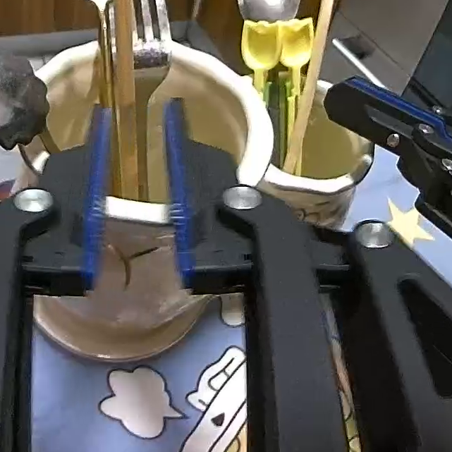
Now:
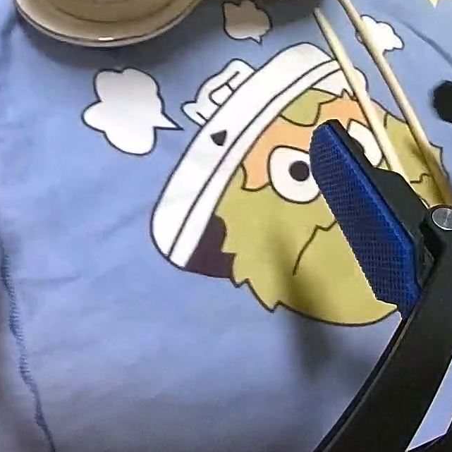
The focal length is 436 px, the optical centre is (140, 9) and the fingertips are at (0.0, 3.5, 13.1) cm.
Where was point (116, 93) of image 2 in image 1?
[128, 389]
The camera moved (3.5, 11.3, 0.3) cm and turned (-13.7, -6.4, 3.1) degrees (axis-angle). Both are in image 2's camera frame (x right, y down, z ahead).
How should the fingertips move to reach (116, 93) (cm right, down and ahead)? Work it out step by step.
In image 1: (128, 389)
Lens distortion: too large to triangulate
Estimated depth ≈ 19.8 cm
Right of the camera = (x − centre x) × depth ÷ focal length = (116 − 140) × 19.8 ÷ 436 = -1.1 cm
Down from the camera = (y − centre y) × depth ÷ focal length = (93 − 9) × 19.8 ÷ 436 = 3.8 cm
Offset = (right, down, depth) − fingertips = (-1.1, 3.8, 19.8) − (0.0, 3.5, 13.1) = (-1.1, 0.3, 6.7) cm
Is that point where the fingertips would close? no
